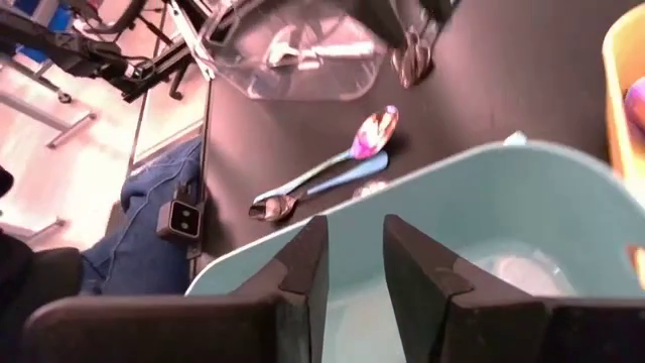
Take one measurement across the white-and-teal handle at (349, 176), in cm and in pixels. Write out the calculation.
Actual size ≈ 8.3 cm
Opposite edges: (321, 192), (388, 157)
Apparent size = √((388 − 321)² + (192 − 157)²) = 76 px
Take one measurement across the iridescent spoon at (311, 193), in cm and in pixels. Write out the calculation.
Actual size ≈ 16.7 cm
Opposite edges: (253, 217), (388, 162)
Apparent size = √((388 − 253)² + (217 − 162)²) = 146 px
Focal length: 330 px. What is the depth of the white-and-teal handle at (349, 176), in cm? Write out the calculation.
Distance from the camera = focal length × actual size ÷ apparent size = 330 × 8.3 ÷ 76 = 36.0 cm
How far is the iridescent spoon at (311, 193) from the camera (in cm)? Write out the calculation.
Distance from the camera = focal length × actual size ÷ apparent size = 330 × 16.7 ÷ 146 = 37.7 cm
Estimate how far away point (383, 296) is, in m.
0.284
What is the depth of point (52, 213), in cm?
220.6
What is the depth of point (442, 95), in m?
0.349
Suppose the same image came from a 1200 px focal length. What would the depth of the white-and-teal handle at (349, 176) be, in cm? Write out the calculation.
Distance from the camera = focal length × actual size ÷ apparent size = 1200 × 8.3 ÷ 76 = 131.1 cm
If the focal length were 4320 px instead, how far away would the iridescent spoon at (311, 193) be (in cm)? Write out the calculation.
Distance from the camera = focal length × actual size ÷ apparent size = 4320 × 16.7 ÷ 146 = 494.1 cm
